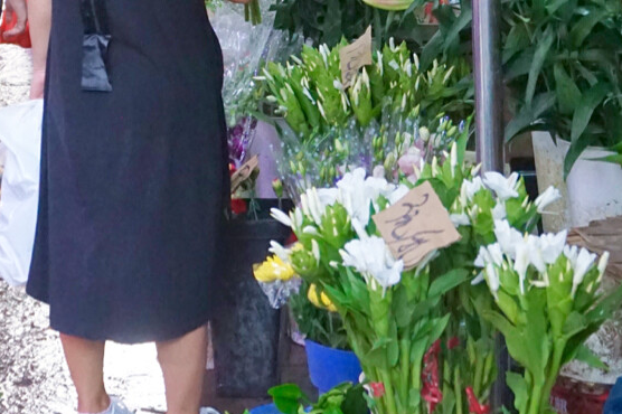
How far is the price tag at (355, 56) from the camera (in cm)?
335.0
